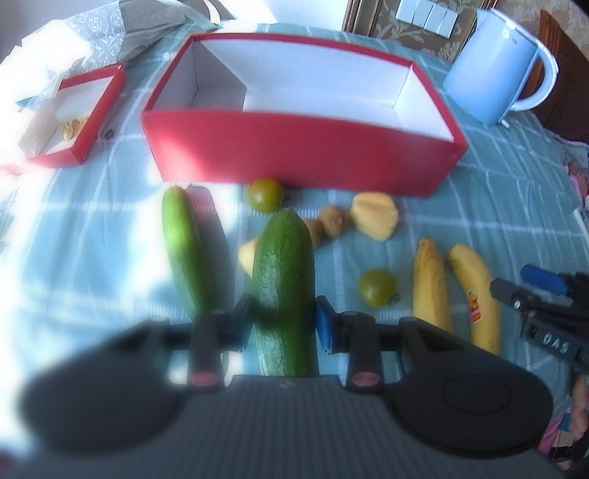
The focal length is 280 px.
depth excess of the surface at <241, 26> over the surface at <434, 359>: 401 mm
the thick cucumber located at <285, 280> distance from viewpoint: 135 mm
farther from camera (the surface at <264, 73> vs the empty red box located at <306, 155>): the surface at <264, 73>
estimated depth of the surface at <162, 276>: 231 mm
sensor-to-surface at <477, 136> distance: 391 mm
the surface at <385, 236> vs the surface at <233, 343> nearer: the surface at <233, 343>
